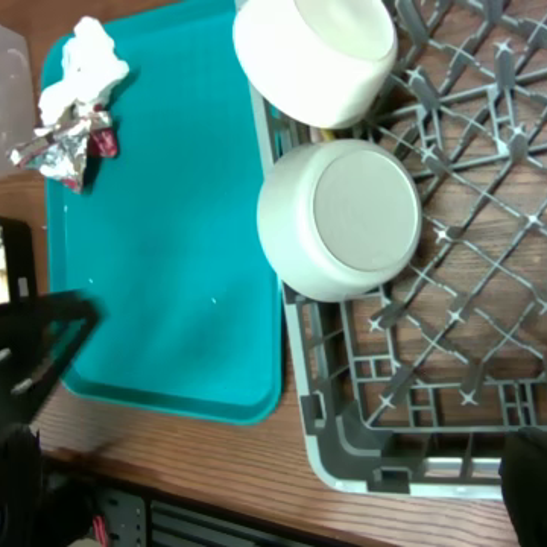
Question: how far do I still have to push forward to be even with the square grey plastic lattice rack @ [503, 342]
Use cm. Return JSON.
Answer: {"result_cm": 24.5}

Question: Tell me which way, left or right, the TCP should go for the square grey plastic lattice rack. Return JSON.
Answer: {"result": "right"}

